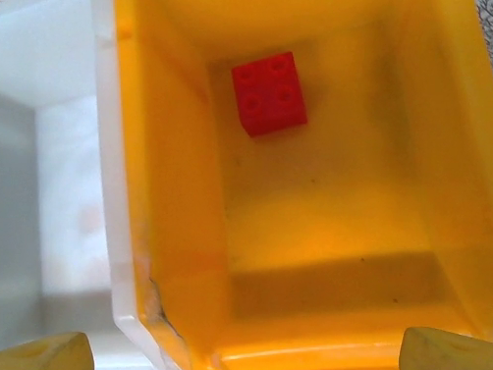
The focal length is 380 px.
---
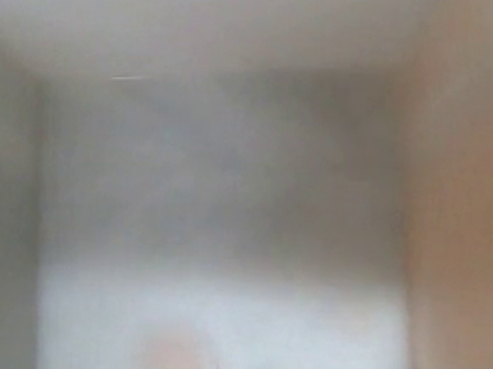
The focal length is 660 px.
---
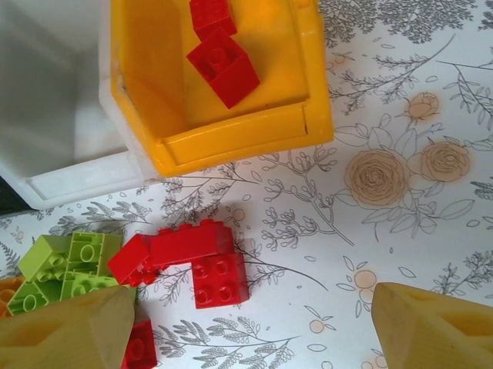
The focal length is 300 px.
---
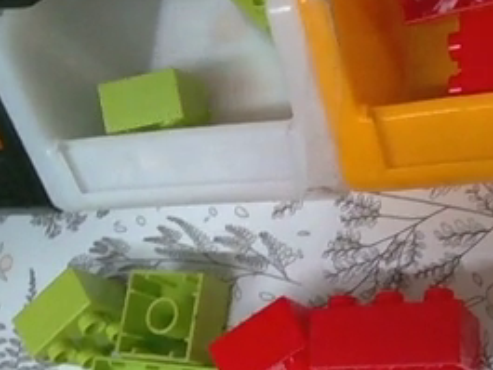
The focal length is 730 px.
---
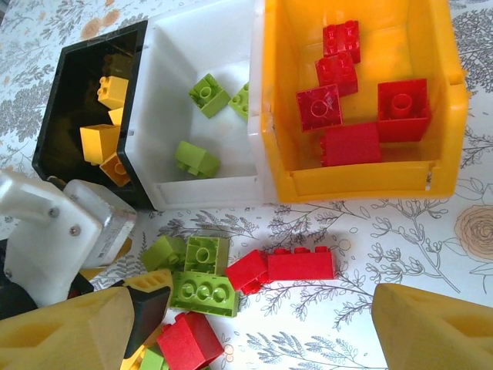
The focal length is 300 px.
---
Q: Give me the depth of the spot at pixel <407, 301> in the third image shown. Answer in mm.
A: 76 mm
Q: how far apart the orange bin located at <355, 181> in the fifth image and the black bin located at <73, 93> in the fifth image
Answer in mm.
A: 314 mm
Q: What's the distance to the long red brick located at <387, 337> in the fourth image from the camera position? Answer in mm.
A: 212 mm
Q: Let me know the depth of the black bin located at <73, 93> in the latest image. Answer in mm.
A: 334 mm
